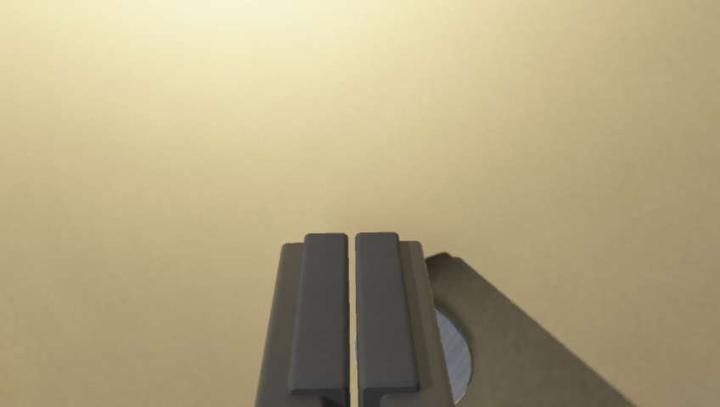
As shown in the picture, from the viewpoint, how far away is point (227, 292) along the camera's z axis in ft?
0.41

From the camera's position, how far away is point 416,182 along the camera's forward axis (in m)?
0.10

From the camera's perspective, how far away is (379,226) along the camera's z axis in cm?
10.7

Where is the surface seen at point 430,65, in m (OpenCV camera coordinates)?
(0.011, -0.022, 0.096)

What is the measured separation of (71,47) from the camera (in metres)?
0.13

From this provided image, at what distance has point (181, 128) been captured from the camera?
0.12 m

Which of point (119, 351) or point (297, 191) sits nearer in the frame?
point (297, 191)

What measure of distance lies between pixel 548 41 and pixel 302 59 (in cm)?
4.2

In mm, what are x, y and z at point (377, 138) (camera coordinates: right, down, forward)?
(3, -11, 103)

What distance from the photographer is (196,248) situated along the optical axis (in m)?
0.12

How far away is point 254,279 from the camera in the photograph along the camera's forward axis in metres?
0.12

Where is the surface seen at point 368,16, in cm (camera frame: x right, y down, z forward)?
(0.1, -3.1, 9.8)

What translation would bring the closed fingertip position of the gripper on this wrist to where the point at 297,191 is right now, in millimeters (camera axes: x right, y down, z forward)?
(-10, -14, 11)

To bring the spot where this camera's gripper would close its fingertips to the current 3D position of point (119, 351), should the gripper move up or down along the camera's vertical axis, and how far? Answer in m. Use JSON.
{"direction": "down", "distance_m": 0.024}

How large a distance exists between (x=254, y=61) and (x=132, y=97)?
0.03 metres

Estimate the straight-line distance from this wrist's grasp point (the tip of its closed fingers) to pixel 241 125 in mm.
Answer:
36

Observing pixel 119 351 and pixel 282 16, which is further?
pixel 119 351

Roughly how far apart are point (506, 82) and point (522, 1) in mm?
12

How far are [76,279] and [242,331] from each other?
1.85 inches

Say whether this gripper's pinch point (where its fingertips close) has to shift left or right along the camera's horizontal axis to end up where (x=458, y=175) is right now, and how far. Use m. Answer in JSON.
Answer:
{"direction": "right", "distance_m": 0.018}

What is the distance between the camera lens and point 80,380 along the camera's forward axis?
0.494 feet

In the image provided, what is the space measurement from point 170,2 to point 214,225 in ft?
0.14

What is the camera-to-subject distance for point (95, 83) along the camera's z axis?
0.13 m

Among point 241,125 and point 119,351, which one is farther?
point 119,351

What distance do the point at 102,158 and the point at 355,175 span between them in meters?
0.06
